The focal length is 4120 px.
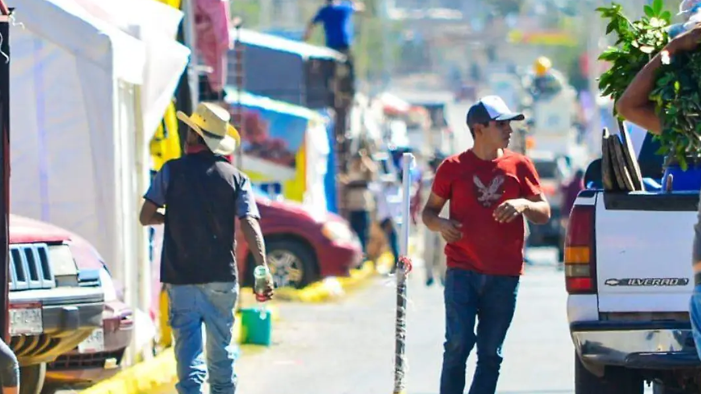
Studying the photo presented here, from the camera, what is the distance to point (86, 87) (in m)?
31.3

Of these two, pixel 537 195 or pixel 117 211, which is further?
pixel 117 211

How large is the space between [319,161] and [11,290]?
5319 cm

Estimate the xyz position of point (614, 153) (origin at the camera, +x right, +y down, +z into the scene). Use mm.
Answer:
(1389, -227, 21639)

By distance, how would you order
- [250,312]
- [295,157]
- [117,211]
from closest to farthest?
1. [117,211]
2. [250,312]
3. [295,157]

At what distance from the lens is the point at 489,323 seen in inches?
922

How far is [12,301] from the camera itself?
24221 mm

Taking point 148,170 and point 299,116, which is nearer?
point 148,170

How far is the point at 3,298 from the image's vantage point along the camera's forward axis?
896 inches

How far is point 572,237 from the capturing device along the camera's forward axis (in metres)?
21.7

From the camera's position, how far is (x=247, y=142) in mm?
70504

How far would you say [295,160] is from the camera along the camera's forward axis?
71.5 m

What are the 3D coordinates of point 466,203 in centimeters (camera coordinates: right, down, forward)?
(65, 4, 2325)

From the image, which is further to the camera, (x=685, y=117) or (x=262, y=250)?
(x=262, y=250)

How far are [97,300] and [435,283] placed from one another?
4691 centimetres

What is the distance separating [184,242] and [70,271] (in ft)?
2.37

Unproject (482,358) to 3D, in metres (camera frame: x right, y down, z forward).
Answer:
(0.75, 0.92, 23.50)

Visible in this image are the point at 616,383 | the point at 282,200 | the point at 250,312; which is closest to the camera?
the point at 616,383

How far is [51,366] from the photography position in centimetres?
2764

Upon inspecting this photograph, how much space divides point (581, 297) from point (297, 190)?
53.2m

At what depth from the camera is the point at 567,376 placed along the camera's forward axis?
110 feet

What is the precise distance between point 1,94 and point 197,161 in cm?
315

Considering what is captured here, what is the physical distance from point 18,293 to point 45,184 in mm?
7371
